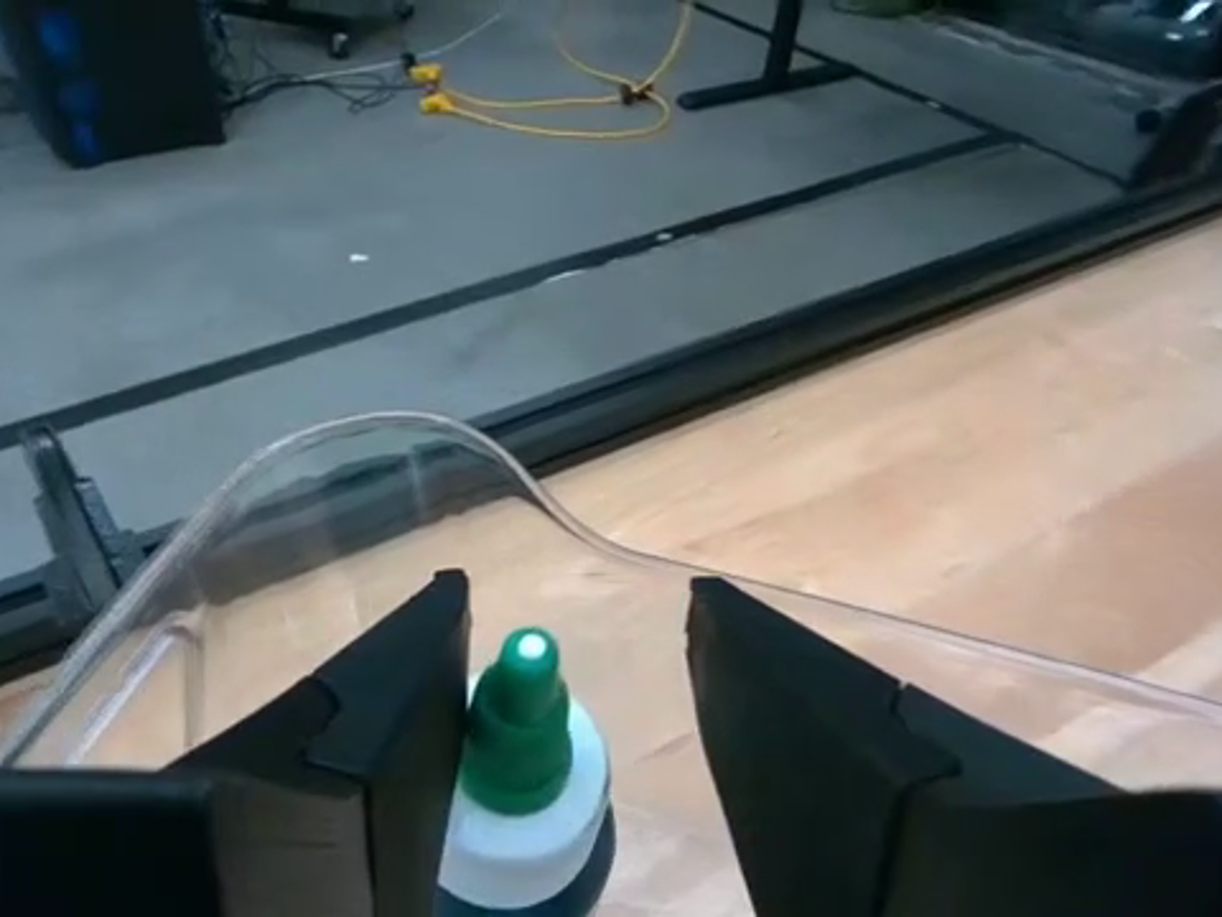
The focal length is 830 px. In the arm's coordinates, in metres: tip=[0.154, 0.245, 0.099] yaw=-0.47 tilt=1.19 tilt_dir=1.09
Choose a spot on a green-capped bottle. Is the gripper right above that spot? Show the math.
Green-capped bottle: at (525, 739)
Where the gripper would land: below the picture
Offset right in the picture ≈ -0.007 m
Offset up in the picture ≈ -0.017 m, ignoring height (the point only appears above the landing spot because of the viewpoint)
Picture right, in the arm's axes = (cos(yaw), sin(yaw)) = (cos(-0.47), sin(-0.47)) = (0.892, -0.453)
Picture up, in the arm's axes = (-sin(yaw), cos(yaw)) = (0.453, 0.892)
Move = offset right * picture right + offset up * picture up = -0.007 * (0.892, -0.453) + (-0.017) * (0.453, 0.892) = (-0.014, -0.012) m
Goal = tip + move = (0.154, 0.245) + (-0.014, -0.012) = (0.140, 0.233) m
Length of the move = sqrt((-0.014)^2 + (-0.012)^2) = 0.018 m
Lined up (within 0.02 m)? 0.018 < 0.02, so yes
